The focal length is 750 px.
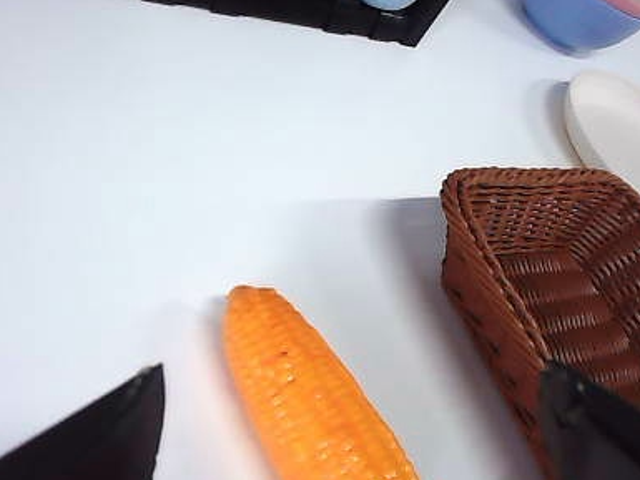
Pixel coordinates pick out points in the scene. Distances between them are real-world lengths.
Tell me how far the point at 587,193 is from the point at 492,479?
20.8 centimetres

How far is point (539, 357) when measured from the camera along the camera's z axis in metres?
0.371

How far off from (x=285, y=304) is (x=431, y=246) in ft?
0.548

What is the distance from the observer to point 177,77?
18.33 inches

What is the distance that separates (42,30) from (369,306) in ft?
0.796

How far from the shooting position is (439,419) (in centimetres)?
40.4

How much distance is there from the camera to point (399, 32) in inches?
23.91

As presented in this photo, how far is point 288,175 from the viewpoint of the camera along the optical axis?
462 mm

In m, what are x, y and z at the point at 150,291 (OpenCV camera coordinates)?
(-0.082, 0.025, 0.369)

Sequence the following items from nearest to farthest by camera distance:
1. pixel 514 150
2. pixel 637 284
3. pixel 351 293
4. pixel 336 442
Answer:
pixel 336 442, pixel 351 293, pixel 637 284, pixel 514 150

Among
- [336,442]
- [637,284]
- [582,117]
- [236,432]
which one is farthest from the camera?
[582,117]

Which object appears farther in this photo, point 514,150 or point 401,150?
point 514,150

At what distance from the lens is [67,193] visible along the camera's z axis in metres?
0.379

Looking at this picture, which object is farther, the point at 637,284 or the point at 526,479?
the point at 637,284

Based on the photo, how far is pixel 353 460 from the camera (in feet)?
0.985

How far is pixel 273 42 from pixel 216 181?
151mm

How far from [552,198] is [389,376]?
6.73 inches

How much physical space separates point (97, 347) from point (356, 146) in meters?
0.239

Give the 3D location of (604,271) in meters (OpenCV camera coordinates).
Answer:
(0.199, 0.022, 0.521)

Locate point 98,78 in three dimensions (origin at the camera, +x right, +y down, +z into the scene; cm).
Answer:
(-12.5, -9.1, 43.4)

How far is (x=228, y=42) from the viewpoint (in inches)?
20.09

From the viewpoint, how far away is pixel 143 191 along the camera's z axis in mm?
402

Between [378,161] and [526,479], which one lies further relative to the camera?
[378,161]
